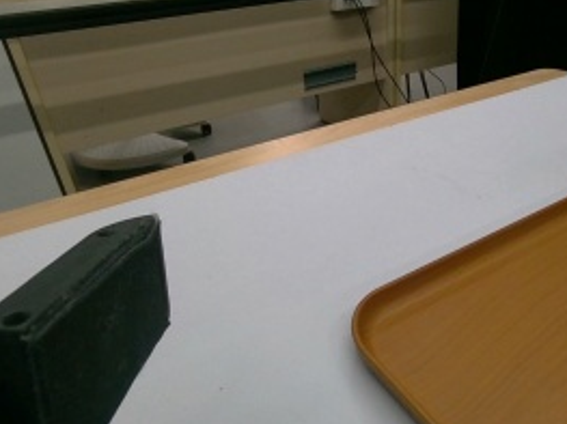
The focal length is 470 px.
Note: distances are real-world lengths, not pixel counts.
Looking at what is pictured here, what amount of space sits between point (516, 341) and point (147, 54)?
1293mm

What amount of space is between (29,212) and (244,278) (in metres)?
0.257

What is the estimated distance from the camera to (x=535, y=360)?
0.686ft

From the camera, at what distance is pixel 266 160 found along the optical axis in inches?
19.25

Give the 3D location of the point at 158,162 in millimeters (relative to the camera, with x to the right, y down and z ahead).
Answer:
(-473, -191, 1853)

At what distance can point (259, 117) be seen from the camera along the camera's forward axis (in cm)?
237.9

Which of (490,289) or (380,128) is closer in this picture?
(490,289)

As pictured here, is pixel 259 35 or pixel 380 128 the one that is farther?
pixel 259 35

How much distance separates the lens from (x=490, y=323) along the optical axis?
0.232 metres

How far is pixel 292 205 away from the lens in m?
0.369

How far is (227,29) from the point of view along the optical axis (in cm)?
136.4

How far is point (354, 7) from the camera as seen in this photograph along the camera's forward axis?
1483 mm

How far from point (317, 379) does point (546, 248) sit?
16.8cm

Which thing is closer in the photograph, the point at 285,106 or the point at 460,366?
the point at 460,366

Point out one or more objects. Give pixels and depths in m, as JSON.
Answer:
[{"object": "white worktop", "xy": [285, 237], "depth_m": 0.330}]

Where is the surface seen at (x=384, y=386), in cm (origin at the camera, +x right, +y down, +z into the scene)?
(4.7, 8.0, 21.2)

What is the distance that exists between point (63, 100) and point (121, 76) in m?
0.159

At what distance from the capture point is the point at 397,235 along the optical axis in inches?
12.39
